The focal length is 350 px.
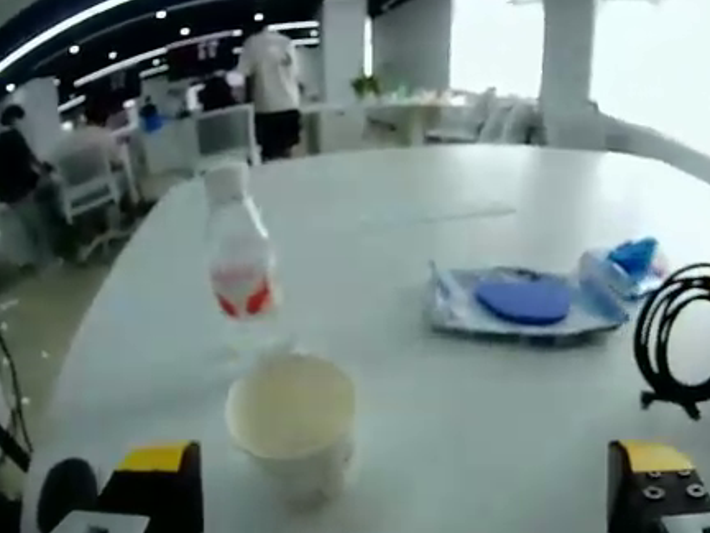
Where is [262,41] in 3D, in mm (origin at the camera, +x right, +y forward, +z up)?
(-753, 2184, 1699)

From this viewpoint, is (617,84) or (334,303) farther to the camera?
(617,84)

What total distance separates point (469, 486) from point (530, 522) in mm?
49

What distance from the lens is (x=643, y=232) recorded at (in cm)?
51.8

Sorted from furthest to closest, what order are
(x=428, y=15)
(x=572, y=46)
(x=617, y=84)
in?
(x=428, y=15) → (x=572, y=46) → (x=617, y=84)

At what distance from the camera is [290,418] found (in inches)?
6.71

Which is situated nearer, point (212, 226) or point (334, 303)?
point (212, 226)

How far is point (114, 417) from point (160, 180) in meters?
4.322

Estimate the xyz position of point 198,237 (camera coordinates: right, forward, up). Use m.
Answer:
(-0.277, 0.570, 0.054)

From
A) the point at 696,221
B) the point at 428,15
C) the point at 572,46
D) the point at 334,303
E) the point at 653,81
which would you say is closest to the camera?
the point at 334,303

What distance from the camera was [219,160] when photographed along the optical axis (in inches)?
86.41

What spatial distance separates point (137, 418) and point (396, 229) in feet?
1.417

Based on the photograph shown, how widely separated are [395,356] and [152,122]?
492.4 centimetres

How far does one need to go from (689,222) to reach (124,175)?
155.42 inches

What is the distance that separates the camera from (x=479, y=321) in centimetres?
31.8

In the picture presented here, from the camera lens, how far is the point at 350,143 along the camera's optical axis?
10.365 feet

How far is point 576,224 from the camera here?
1.780 ft

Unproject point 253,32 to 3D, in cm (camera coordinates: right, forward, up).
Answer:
(-85.3, 221.7, 184.5)

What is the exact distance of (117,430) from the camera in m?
0.232

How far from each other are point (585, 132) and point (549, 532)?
1783 mm

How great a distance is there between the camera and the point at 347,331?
0.335m

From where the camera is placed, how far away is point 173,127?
3.995m
